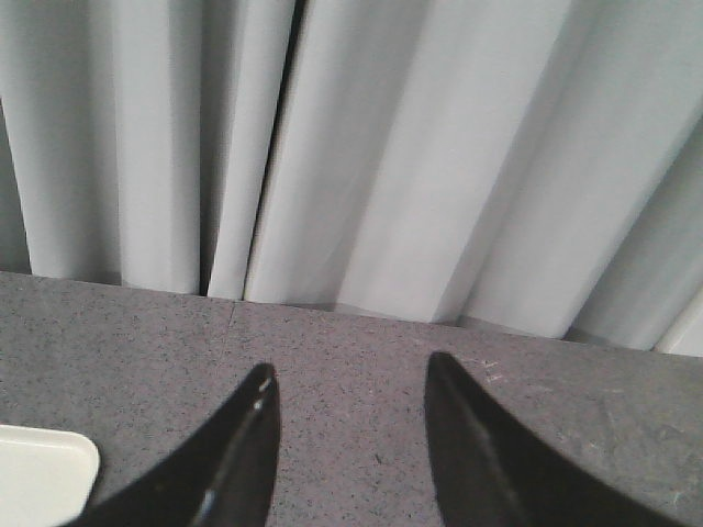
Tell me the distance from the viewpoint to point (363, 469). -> approx. 20.0 inches
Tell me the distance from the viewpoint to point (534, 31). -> approx. 18.0 inches
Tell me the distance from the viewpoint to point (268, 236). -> approx. 23.4 inches
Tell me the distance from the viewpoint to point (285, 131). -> approx. 20.4 inches
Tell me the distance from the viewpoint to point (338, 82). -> approx. 19.5 inches
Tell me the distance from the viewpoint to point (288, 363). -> approx. 23.3 inches
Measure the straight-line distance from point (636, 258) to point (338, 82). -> approx. 17.0 inches
